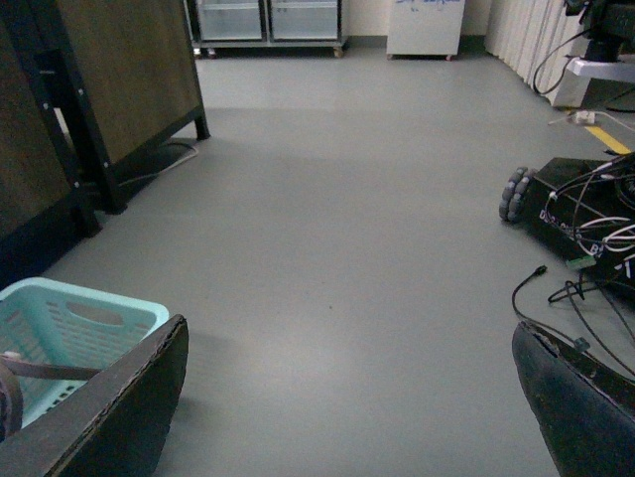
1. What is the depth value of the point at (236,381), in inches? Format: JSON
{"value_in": 27.9}
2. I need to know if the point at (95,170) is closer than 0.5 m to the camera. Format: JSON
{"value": false}
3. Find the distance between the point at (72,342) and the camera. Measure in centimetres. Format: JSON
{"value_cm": 65.3}
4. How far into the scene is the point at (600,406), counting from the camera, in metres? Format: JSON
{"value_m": 0.072}
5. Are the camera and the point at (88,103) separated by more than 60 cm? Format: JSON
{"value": true}
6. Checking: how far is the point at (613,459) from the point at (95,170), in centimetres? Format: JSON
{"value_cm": 129.2}
